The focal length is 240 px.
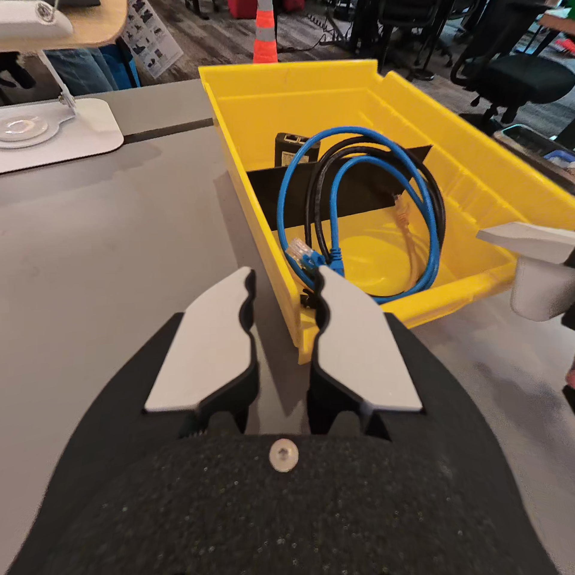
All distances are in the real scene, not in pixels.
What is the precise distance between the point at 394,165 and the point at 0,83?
5.621 feet

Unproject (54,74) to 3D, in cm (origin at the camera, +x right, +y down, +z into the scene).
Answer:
(-27.2, -24.9, 28.2)

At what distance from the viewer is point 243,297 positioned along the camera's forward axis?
10.1 centimetres

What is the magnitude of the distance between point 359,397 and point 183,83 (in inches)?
24.25

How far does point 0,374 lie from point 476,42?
2179 mm

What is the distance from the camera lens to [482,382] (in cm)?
20.0

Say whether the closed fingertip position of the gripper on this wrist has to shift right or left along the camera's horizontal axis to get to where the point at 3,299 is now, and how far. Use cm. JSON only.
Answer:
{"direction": "left", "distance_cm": 24.3}

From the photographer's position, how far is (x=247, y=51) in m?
2.49

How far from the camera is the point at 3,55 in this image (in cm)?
98.6

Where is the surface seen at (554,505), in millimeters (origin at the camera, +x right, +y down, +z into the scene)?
(177, 145, 160)

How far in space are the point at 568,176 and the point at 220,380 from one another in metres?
1.30

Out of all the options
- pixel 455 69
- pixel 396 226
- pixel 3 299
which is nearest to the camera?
pixel 3 299

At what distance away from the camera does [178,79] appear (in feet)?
6.61

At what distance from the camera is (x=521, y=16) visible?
3.656 ft

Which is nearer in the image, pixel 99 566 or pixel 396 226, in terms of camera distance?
pixel 99 566

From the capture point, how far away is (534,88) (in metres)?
1.22

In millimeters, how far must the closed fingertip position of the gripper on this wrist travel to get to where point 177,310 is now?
124

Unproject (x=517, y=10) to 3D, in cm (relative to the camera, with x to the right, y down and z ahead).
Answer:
(105.4, -127.0, 110.8)

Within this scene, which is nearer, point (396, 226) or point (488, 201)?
point (488, 201)

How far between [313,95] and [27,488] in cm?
42.7

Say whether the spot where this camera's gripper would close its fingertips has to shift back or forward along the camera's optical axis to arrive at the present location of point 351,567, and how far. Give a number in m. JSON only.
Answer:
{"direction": "back", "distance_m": 0.107}

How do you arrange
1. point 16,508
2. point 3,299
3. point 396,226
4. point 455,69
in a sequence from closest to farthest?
point 16,508
point 3,299
point 396,226
point 455,69

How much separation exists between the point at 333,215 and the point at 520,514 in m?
0.17

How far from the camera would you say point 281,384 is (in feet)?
0.62

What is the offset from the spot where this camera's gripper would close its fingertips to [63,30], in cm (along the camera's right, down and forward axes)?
(-20.5, -22.8, 8.0)

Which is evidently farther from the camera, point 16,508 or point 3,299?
point 3,299

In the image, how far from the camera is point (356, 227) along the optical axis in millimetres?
282
